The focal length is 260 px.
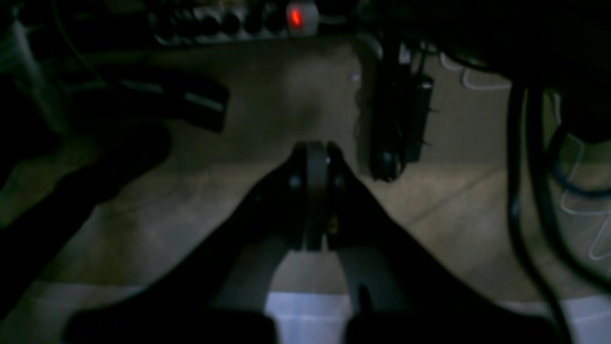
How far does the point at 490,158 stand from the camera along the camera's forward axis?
443 millimetres

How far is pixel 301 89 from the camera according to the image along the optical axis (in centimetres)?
37.7

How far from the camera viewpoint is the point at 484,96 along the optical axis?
15.21 inches

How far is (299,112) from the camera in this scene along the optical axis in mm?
395

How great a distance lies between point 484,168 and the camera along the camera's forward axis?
17.82 inches
